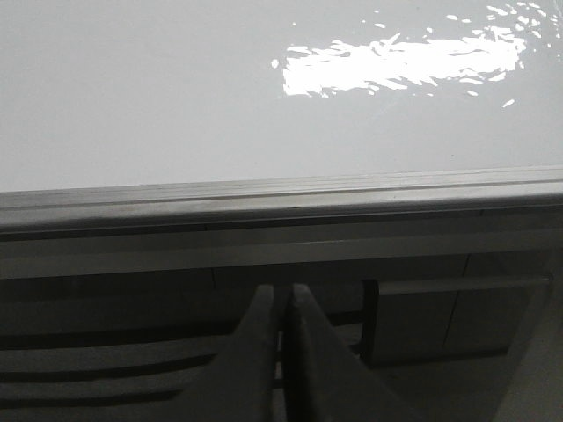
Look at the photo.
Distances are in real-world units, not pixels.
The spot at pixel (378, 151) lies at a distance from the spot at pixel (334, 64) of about 0.058 meters.
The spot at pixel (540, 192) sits 0.243 meters from the camera.
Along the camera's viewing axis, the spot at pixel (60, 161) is 0.240 meters out.
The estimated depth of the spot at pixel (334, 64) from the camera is 0.257 meters.
